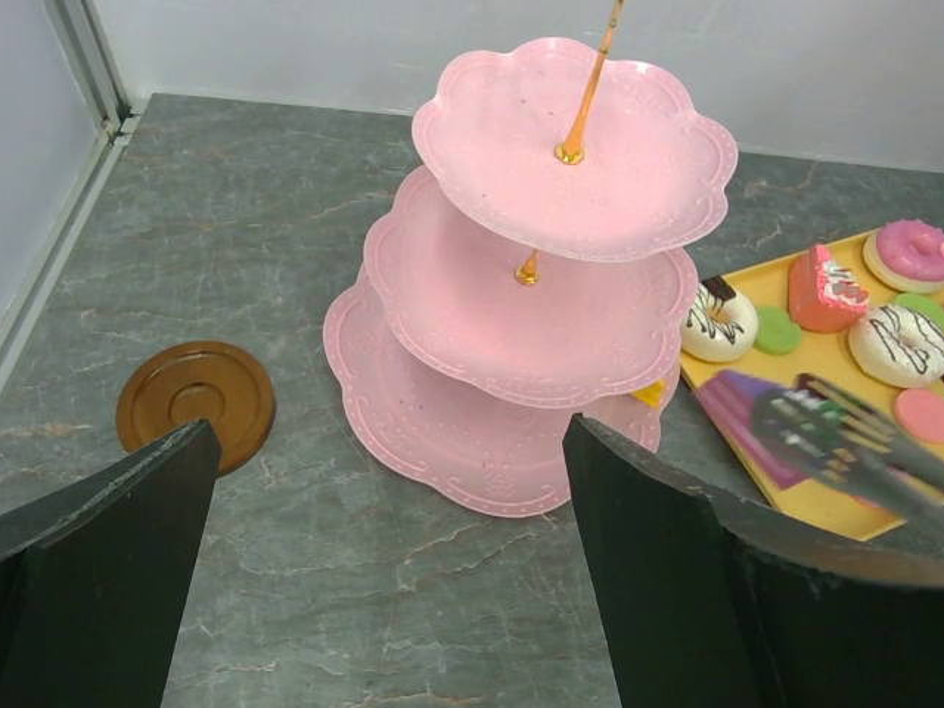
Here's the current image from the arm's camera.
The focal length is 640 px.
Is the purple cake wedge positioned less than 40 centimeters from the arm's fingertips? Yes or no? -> yes
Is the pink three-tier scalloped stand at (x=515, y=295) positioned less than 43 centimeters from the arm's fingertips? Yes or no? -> yes
